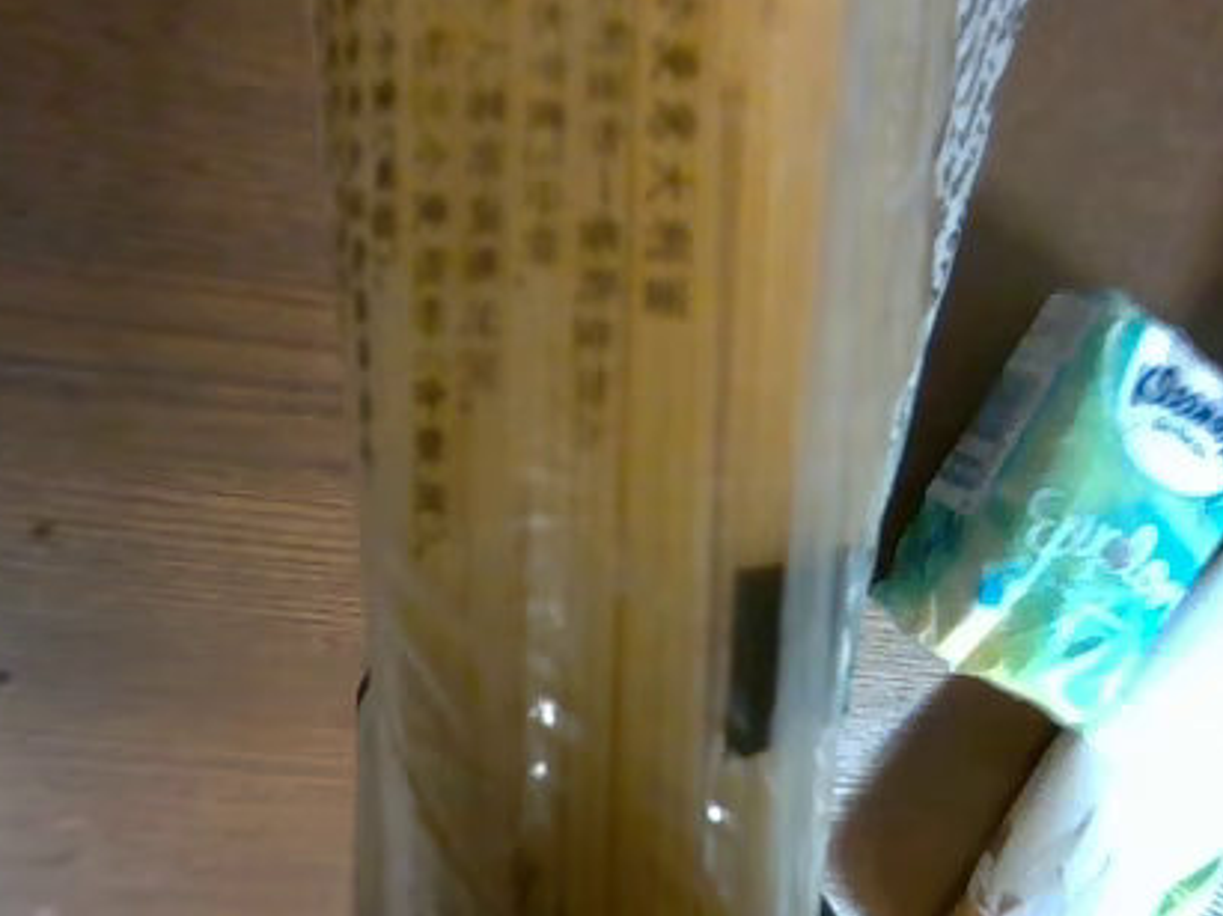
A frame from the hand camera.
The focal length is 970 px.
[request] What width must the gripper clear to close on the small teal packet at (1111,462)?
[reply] About 5.1cm, judging by the image.
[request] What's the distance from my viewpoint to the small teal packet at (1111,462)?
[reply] It's roughly 18.2cm from the lens.
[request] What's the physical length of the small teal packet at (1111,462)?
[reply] About 7.5cm, I think.
